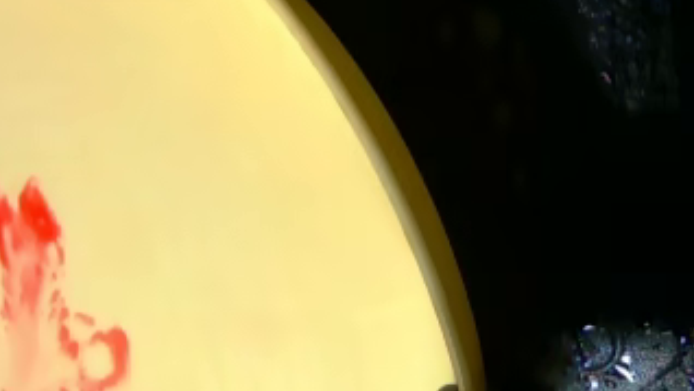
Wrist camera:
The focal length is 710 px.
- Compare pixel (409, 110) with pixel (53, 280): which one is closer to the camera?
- Pixel (409, 110) is closer.
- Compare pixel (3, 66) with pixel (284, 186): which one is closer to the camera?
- Pixel (284, 186) is closer.
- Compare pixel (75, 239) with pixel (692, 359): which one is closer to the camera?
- Pixel (692, 359) is closer.
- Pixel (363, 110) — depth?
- Pixel (363, 110) sits about 0.110 meters away.
